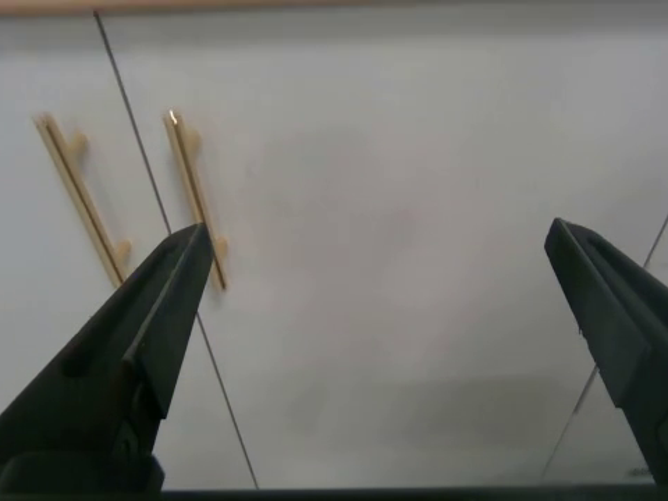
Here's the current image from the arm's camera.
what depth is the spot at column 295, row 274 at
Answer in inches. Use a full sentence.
The distance between the lens and the spot at column 295, row 274 is 15.3 in.
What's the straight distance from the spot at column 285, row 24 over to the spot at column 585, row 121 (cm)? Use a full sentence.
From the spot at column 285, row 24 to the spot at column 585, row 121 it is 20.6 cm.
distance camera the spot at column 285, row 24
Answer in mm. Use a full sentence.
The distance between the lens and the spot at column 285, row 24 is 261 mm.
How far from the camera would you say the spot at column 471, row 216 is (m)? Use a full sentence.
The distance from the camera to the spot at column 471, row 216 is 0.350 m.
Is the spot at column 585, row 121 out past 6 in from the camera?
Yep.
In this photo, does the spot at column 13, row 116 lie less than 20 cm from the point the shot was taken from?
Nope.
